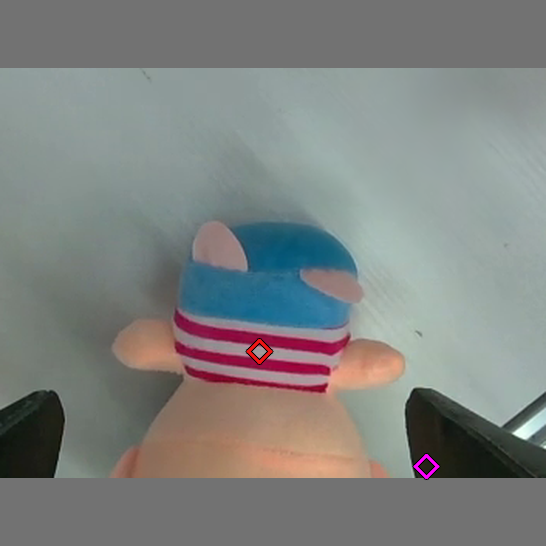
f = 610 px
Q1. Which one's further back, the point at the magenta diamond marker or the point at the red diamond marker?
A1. The point at the red diamond marker is the farther one.

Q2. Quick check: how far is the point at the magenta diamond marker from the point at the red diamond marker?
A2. Roughly 134 millimetres in a straight line.

